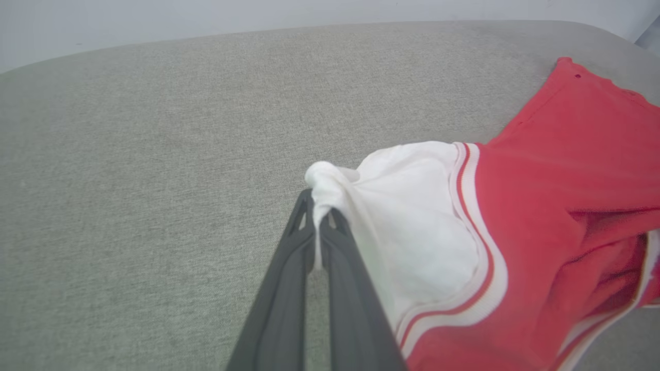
[request] Relative to the camera, is the point at x=102, y=124 nearer than the point at x=85, y=16? True or false?
[reply] true
[request] The point at x=388, y=98 and the point at x=109, y=32: which is further from the camera?
[reply] the point at x=109, y=32
[request] how far is the point at x=253, y=172 from the point at x=342, y=116 in real life
(in inches) Roughly is fine.
[reply] 4 inches
[request] I'd like the distance from the camera to the point at x=342, y=116. (in inches) Roughly is fine.
[reply] 9 inches
[request] Give me the range from the camera to the point at x=292, y=124. (in inches) Roughly is fine.
[reply] 9 inches
[request] What depth does the camera see the point at x=253, y=172 at? (in inches) Roughly is fine.
[reply] 7 inches
[request] Give me the direct distance from the point at x=85, y=16 to the point at x=102, y=124. (in inches) Roughly is fine.
[reply] 17 inches
